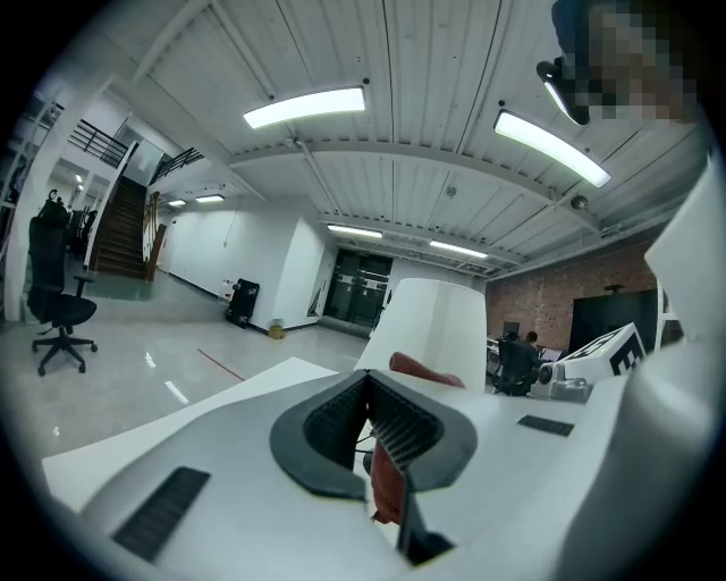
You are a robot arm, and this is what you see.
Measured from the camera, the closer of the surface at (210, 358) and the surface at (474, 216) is the surface at (210, 358).
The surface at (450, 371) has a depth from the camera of 0.6 ft.
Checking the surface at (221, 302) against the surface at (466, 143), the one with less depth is the surface at (466, 143).
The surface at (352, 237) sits 14.7 ft from the camera.
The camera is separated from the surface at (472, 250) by 10.0 ft.
